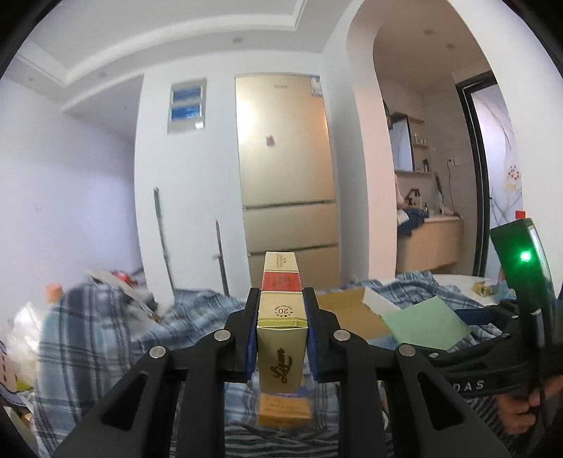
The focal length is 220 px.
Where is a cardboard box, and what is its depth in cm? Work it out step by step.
Position in the image: (282, 315)
Endpoints: (257, 322), (307, 322)
Size in the image = 307 - 257 = 50 px
Actual size ~ 2.2 cm
Distance from the camera = focal length * actual size / size in the image = 220 * 2.2 / 50 = 9.7 cm
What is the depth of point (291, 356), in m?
0.090
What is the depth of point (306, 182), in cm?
113.5
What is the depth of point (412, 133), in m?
1.687
